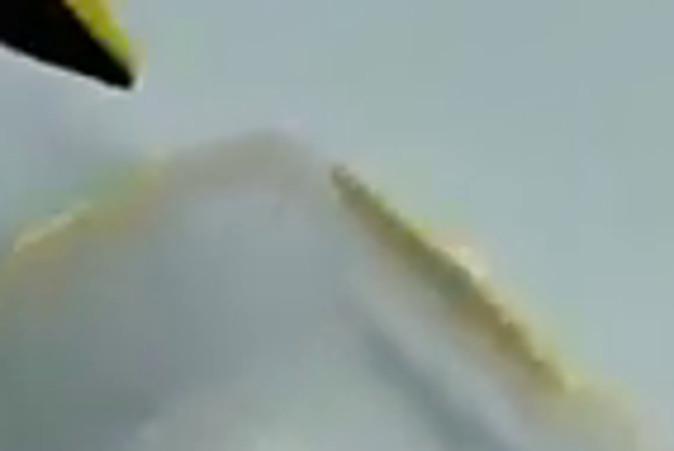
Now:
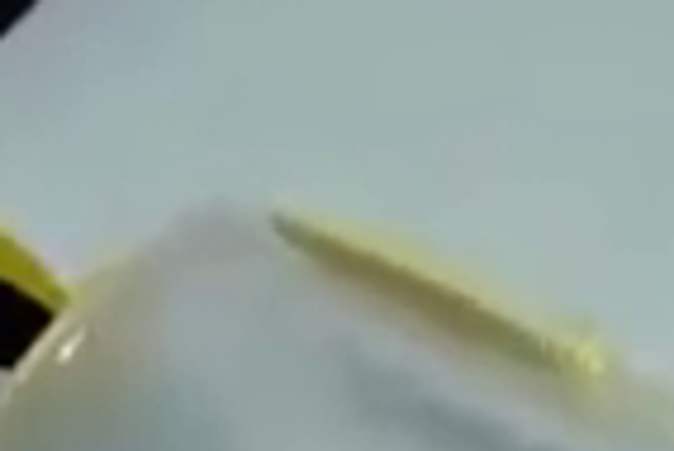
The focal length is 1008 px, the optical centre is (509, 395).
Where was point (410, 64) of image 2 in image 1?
[432, 27]
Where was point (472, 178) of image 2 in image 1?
[449, 154]
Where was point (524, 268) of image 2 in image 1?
[466, 254]
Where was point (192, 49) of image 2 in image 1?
out of view
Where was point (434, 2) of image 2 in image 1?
out of view
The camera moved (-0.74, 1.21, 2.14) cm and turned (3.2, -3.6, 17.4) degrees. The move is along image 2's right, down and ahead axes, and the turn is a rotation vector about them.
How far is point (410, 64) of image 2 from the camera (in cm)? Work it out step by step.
Match in image 1: (432, 27)
Lens distortion: too large to triangulate
Depth by eye ≈ 33.5 cm
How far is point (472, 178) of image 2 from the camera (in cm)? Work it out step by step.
Match in image 1: (449, 154)
Lens distortion: small
With the camera's turn undone = (449, 154) rotated by (-3.2, 3.6, -17.4) degrees = (452, 232)
Shift in y = 232 - 178 = 54 px
Pixels from centre = 232 - 395 = -163 px
Depth = (focal length * move down - pixels from centre * move ahead) / shift = (1008 * 1.21 - (-163) * 2.14) / 54 = (1219.68 - (-348.82)) / 54 = 1568.5 / 54 = 29.0 cm
